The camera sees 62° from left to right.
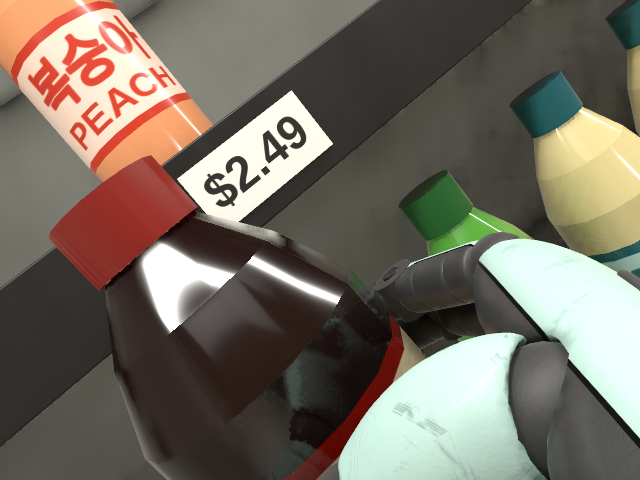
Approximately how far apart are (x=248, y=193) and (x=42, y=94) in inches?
5.17

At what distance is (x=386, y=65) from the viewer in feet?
0.77

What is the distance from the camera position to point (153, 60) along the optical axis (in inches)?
10.99

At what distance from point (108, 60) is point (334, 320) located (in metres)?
0.21

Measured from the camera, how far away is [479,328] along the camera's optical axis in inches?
5.57

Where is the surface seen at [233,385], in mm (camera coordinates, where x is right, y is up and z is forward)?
(-17, -29, 105)

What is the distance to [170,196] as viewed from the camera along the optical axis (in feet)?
0.40

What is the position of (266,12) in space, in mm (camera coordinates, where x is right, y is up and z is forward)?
(-63, 266, 623)

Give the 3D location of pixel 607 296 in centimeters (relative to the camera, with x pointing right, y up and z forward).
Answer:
(4.2, -0.8, 7.8)

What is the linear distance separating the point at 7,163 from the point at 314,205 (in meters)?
0.33

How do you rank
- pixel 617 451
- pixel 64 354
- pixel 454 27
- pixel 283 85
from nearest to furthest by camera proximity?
1. pixel 617 451
2. pixel 64 354
3. pixel 283 85
4. pixel 454 27

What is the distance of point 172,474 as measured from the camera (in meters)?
0.11

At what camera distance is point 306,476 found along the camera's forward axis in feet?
0.35

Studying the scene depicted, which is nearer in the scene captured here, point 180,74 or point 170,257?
point 170,257

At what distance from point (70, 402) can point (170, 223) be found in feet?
1.71

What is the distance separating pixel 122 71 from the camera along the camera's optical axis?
263 millimetres

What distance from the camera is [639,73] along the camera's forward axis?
0.32m

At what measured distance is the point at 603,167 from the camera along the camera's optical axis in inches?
10.87

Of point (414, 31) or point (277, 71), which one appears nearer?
point (414, 31)

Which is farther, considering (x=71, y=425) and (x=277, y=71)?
(x=277, y=71)

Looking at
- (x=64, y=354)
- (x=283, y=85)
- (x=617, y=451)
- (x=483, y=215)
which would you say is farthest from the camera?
(x=483, y=215)

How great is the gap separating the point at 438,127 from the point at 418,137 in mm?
32

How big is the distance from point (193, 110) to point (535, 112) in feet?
0.60
